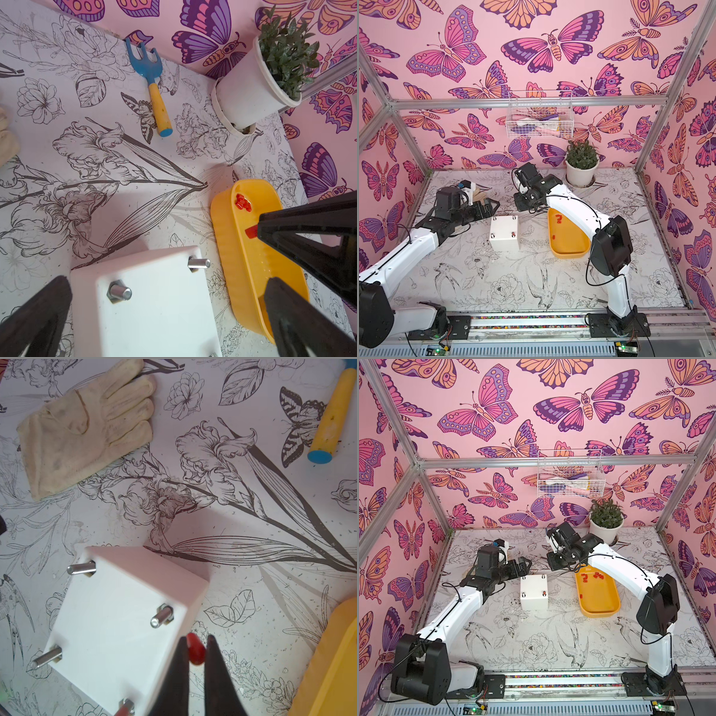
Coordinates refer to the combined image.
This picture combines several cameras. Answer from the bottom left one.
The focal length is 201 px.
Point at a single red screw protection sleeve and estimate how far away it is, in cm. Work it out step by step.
Position in the image: (195, 650)
Endpoints: (194, 633), (199, 665)
Size in the image = sqrt((199 - 194)**2 + (665 - 633)**2) = 32 px
Actual size ~ 1.4 cm
Depth = focal length * actual size / size in the image = 201 * 1.4 / 32 = 8.8 cm
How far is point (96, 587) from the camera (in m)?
0.176
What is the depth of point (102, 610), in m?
0.173
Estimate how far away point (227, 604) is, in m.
0.257
